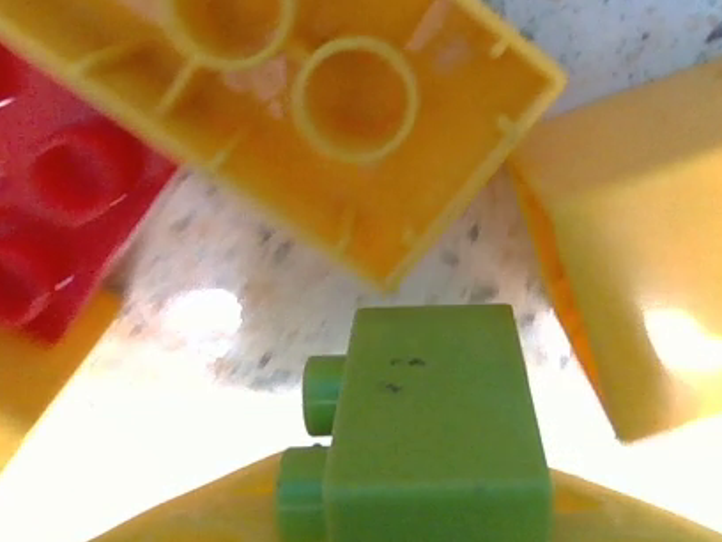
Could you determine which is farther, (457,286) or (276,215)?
(457,286)

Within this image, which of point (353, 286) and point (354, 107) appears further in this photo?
point (353, 286)

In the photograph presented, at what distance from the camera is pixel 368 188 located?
0.08 m

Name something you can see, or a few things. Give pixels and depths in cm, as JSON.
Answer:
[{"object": "lime green lego", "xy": [432, 470], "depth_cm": 5.6}, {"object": "upturned yellow lego", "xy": [220, 36], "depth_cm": 7.3}]

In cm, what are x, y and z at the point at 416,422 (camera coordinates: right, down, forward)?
(0.5, 1.3, 6.2)

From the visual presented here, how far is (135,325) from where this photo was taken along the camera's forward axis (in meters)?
0.11

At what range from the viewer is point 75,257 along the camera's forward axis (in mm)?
82

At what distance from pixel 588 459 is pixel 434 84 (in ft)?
0.24

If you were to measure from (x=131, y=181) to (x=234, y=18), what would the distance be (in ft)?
0.07

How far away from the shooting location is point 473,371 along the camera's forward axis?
0.07 meters

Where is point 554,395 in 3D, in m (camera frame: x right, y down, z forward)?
(0.032, 0.020, 0.111)

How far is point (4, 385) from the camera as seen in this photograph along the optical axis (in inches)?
3.17

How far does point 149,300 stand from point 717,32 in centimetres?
8.9

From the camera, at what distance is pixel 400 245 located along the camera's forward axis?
78 mm

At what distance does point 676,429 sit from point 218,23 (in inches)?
2.64

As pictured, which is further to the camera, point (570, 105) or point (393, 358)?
point (570, 105)

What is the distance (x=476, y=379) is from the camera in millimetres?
66

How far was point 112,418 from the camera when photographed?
0.12 meters
